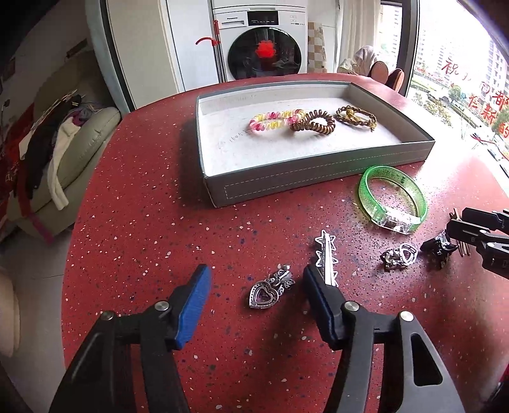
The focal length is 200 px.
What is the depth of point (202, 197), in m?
0.174
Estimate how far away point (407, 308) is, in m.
0.099
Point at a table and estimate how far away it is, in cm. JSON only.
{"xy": [143, 197], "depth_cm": 18.4}
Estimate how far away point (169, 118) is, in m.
0.301
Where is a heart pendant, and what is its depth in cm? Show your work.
Position in the image: (266, 294)
Endpoints: (264, 279), (279, 299)
Size in pixels = √((279 − 264)² + (299 − 279)²) = 25 px
Physical size ≈ 1.5 cm
Depth = focal length × physical size / size in pixels = 200 × 1.5 / 25 = 12.0 cm
